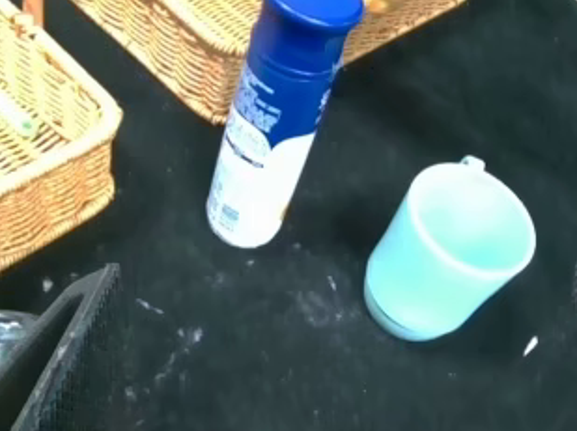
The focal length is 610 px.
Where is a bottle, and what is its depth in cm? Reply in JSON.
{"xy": [310, 12], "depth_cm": 26.3}
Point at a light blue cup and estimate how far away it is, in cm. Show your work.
Pixel: (482, 217)
Edges: (374, 318), (505, 187)
Apparent size = sqrt((505 - 374)^2 + (318 - 187)^2) = 185 px
True size: about 11.3 cm
Distance from the camera = focal length * true size / apparent size = 610 * 11.3 / 185 = 37.3 cm
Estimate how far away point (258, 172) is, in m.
0.337
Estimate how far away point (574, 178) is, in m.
0.542
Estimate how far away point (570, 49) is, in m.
0.659
